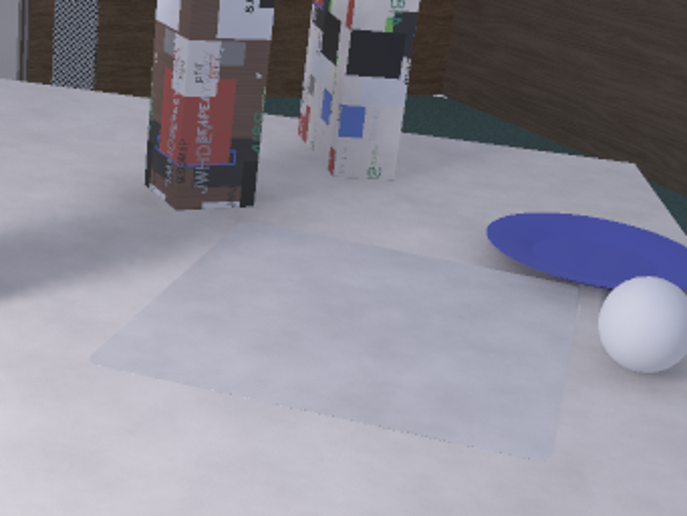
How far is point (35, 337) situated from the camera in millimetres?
799

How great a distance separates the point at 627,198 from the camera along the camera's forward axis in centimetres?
129.4

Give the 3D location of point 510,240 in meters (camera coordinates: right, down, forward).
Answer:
(0.144, -0.015, 1.072)

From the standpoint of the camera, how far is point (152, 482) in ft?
2.13

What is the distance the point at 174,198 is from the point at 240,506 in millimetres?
476

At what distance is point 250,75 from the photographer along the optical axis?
1060 mm

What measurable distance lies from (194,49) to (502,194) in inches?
14.62

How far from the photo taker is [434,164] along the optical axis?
4.340ft

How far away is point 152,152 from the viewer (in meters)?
1.10

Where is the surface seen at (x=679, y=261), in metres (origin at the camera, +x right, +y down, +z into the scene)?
(0.293, 0.002, 1.079)

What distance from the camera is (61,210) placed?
1.03 meters

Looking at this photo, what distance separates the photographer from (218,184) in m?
1.08
